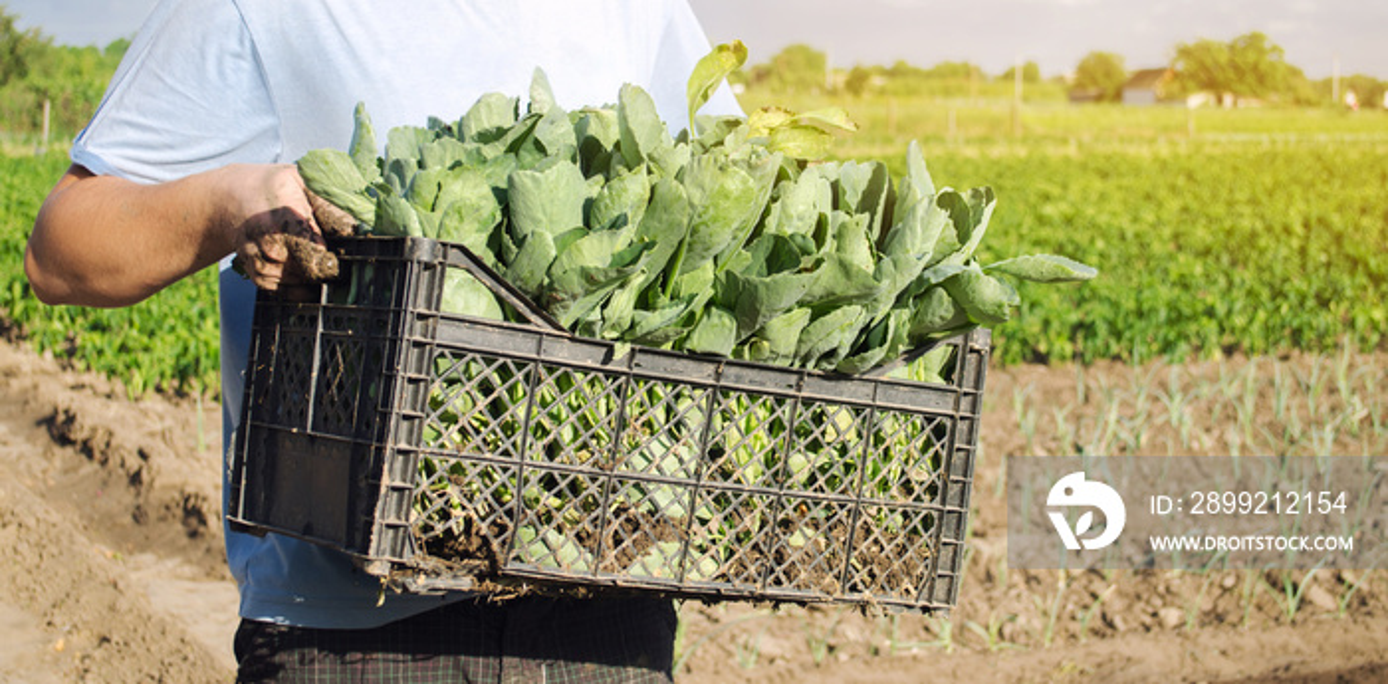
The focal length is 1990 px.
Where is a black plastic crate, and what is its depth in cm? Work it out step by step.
Location: (593, 453)
Edges: (248, 399), (962, 506)
Size in pixels = √((962 − 248)² + (506 − 399)²) = 722 px
Real size ≈ 66.4 cm
Depth = focal length × real size ÷ size in pixels = 1990 × 66.4 ÷ 722 = 183.0 cm
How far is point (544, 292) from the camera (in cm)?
179.1
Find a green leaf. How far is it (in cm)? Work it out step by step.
Location: (714, 209)
Edges: (696, 268), (728, 163)
Size in pixels = √((728 − 696)² + (268 − 163)²) = 110 px
Real size ≈ 9.9 cm
Depth = focal length × real size ÷ size in pixels = 1990 × 9.9 ÷ 110 = 179.1 cm
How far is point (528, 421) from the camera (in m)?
1.775
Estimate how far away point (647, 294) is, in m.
1.853
